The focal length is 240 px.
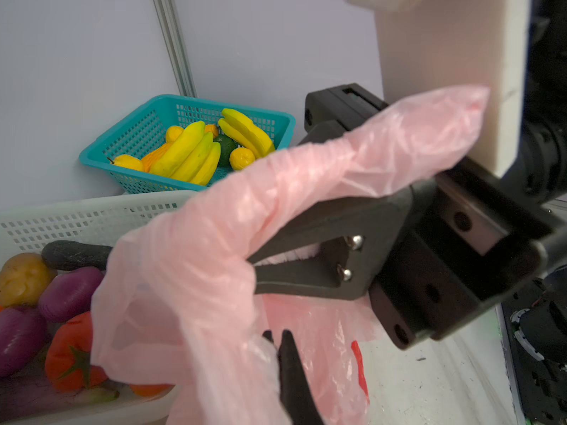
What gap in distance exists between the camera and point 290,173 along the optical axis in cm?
6.2

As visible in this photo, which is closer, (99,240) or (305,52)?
(99,240)

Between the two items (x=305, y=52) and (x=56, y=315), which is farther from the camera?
(x=305, y=52)

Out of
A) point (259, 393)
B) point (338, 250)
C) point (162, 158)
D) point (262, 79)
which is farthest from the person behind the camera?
point (262, 79)

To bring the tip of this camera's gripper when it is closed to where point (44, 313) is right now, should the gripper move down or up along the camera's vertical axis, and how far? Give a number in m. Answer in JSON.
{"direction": "down", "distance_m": 0.069}

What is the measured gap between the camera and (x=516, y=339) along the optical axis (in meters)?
0.336

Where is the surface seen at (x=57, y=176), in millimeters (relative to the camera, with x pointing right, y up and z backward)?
(-404, 61, -419)

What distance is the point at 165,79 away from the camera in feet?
1.909

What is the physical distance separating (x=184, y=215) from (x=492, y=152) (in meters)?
0.086

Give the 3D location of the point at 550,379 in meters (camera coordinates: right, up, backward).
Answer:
(0.331, -0.193, -0.305)

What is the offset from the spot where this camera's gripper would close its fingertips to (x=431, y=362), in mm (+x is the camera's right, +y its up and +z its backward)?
(198, -136, -227)

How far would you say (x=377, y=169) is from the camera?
2.50 inches

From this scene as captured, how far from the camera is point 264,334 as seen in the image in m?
0.090

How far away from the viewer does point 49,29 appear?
1.167 ft

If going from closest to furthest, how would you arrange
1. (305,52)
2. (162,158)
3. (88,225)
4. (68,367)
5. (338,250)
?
(338,250) < (68,367) < (88,225) < (162,158) < (305,52)

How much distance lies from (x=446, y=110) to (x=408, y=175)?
0.017m

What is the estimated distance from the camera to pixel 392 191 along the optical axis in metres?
0.069

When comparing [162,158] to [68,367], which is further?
[162,158]

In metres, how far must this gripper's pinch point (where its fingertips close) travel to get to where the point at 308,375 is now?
0.054

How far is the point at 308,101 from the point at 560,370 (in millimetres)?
444

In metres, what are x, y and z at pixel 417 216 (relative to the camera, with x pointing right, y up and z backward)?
(0.045, -0.001, -0.081)

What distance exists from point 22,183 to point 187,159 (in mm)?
256

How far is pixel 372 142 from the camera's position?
0.062m

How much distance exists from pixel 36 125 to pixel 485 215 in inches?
22.13

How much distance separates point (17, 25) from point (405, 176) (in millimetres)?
534

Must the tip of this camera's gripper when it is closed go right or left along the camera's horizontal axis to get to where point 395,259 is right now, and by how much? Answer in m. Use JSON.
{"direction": "right", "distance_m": 0.047}

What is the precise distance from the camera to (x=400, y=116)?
62mm
